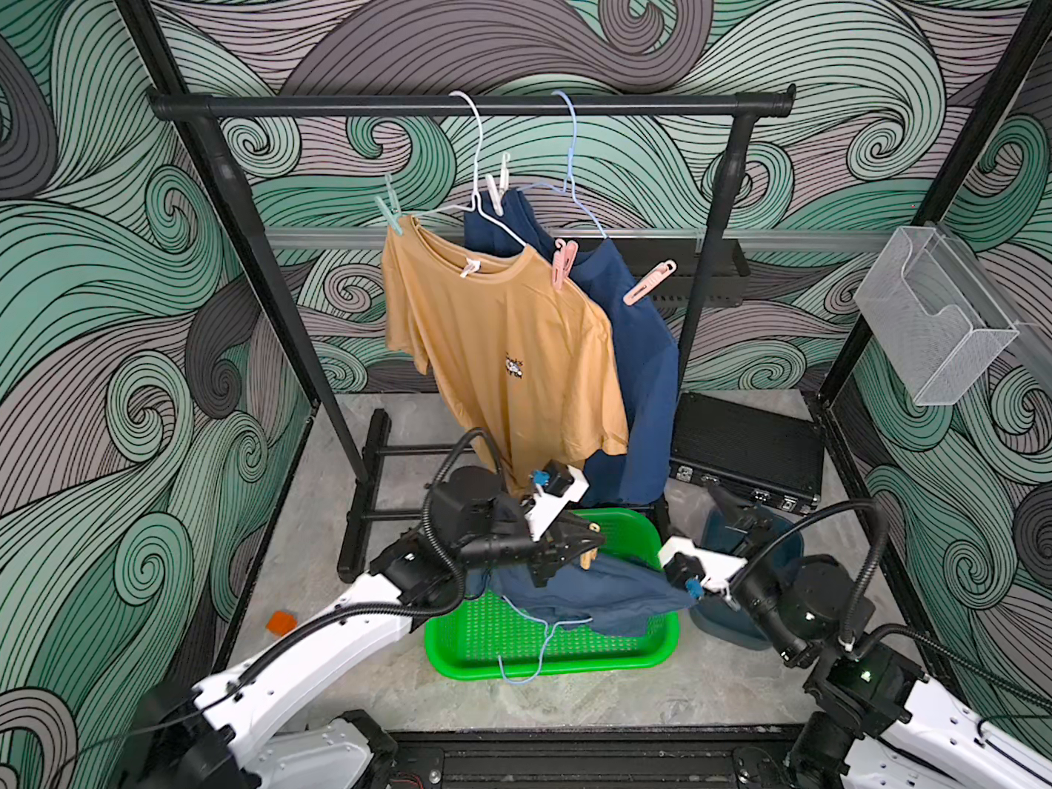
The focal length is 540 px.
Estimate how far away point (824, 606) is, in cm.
49.5
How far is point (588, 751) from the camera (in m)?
0.780
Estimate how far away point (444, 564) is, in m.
0.570
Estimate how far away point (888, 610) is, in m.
0.908
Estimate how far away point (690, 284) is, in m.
0.731
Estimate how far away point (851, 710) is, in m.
0.511
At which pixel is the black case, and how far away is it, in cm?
(777, 465), 103.3 cm
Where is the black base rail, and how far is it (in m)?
(493, 770), 0.766 m
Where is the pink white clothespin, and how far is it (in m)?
(643, 287), 0.596 m
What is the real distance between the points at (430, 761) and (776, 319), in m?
1.029
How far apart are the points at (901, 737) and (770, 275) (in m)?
0.810
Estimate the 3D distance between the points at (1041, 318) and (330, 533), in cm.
117.2
